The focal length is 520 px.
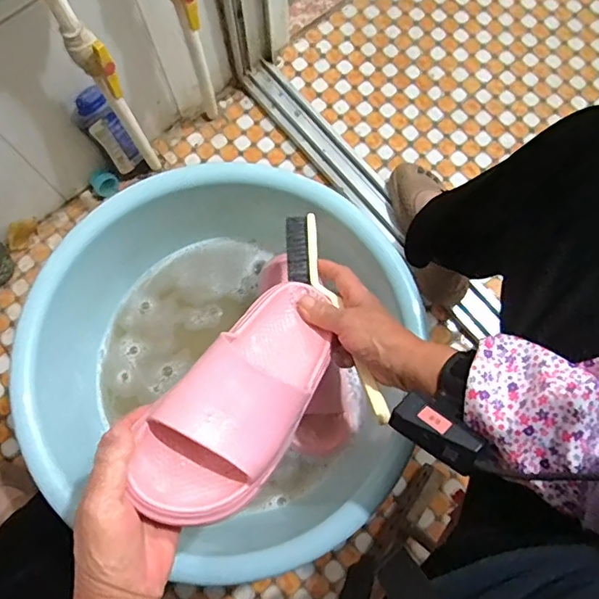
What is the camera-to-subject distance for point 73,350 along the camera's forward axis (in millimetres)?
747

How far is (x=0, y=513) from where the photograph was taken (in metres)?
0.73

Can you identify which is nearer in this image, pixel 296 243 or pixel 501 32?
pixel 296 243

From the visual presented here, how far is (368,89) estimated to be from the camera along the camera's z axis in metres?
0.95

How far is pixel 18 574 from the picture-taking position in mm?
435

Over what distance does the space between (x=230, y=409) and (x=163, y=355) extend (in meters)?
0.32

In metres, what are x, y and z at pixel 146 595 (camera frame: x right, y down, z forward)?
(-0.101, 0.194, 0.344)

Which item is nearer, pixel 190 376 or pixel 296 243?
pixel 190 376

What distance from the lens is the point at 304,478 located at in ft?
2.12

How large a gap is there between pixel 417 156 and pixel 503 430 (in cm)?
65.6

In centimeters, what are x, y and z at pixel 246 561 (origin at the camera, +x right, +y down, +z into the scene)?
(-5.2, 25.5, 50.9)

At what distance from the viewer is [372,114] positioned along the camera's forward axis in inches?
37.09

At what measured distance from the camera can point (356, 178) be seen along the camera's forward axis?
0.88 m

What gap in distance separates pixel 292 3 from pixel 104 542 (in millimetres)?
982

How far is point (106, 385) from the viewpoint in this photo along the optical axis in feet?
2.21

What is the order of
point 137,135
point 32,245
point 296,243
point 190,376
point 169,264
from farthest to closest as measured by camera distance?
point 32,245, point 137,135, point 169,264, point 296,243, point 190,376

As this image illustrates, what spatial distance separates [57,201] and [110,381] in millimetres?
388

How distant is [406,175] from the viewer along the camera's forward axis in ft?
2.78

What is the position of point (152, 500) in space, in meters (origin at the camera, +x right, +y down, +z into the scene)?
(-0.103, 0.141, 0.367)

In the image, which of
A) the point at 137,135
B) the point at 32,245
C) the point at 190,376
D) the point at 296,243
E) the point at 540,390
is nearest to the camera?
the point at 540,390

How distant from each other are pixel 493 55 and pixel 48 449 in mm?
955

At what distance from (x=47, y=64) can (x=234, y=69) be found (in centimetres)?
33.4

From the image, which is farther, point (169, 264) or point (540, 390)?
point (169, 264)
